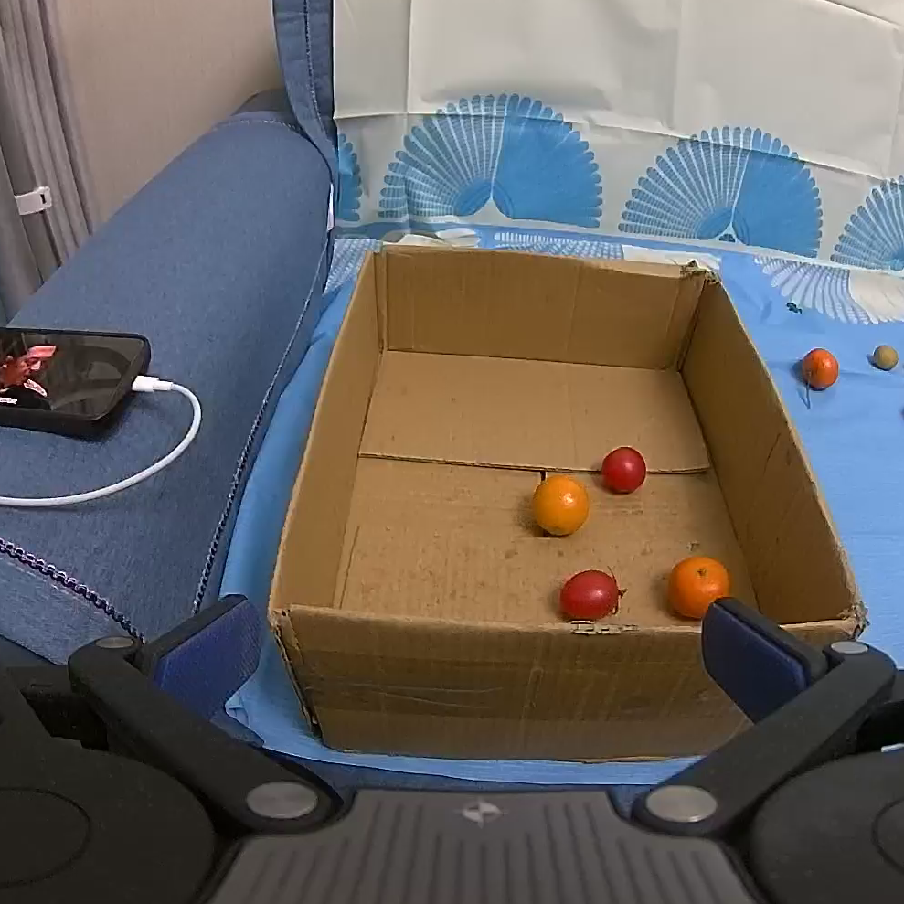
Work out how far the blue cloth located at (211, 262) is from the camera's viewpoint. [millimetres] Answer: Along the camera's viewing axis, the blue cloth located at (211, 262) is 480mm out.
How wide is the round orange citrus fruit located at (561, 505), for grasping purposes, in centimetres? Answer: The round orange citrus fruit located at (561, 505) measures 3.7cm across.
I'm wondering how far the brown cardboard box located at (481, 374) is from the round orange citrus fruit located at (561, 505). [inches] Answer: The direct distance between the round orange citrus fruit located at (561, 505) and the brown cardboard box located at (481, 374) works out to 6.9in.
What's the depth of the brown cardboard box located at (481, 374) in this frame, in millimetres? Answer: Relative to the camera, the brown cardboard box located at (481, 374) sits at a depth of 570mm.
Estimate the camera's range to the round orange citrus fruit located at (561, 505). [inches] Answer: From where the picture was taken, the round orange citrus fruit located at (561, 505) is about 17.1in away.
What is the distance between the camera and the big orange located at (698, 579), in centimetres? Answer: The camera is separated from the big orange located at (698, 579) by 38.4cm.
